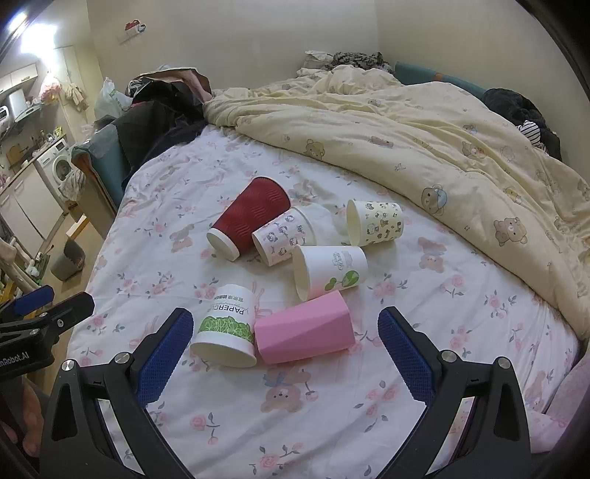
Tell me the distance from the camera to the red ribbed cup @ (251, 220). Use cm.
32.7 cm.
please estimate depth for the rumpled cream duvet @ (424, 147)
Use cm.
41.5 cm.
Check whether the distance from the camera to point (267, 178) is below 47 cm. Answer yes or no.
Yes.
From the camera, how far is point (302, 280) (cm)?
27.1 cm.
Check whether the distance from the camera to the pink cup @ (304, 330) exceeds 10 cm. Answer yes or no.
Yes.
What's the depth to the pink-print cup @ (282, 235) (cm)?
29.4 cm.
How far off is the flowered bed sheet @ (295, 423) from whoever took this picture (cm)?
17.4 cm.
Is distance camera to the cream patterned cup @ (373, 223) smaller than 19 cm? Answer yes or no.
No.
